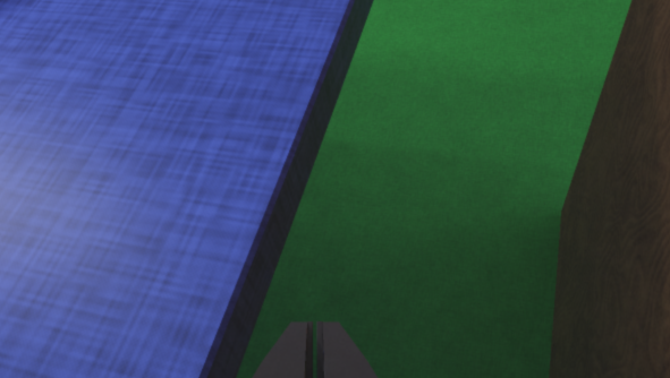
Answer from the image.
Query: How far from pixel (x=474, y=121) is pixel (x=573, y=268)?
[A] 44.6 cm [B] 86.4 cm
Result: [A] 44.6 cm
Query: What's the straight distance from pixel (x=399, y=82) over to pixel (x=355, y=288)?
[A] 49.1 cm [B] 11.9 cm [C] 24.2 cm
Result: [A] 49.1 cm
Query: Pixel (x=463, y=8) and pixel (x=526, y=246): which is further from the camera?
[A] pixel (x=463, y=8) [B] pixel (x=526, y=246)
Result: [A] pixel (x=463, y=8)
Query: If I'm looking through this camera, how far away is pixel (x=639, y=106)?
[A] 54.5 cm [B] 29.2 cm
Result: [A] 54.5 cm
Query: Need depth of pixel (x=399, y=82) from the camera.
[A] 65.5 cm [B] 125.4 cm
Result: [B] 125.4 cm
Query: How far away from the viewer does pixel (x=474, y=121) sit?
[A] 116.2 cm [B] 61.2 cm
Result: [A] 116.2 cm
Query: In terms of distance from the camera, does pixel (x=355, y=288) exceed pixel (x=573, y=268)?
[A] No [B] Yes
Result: [B] Yes
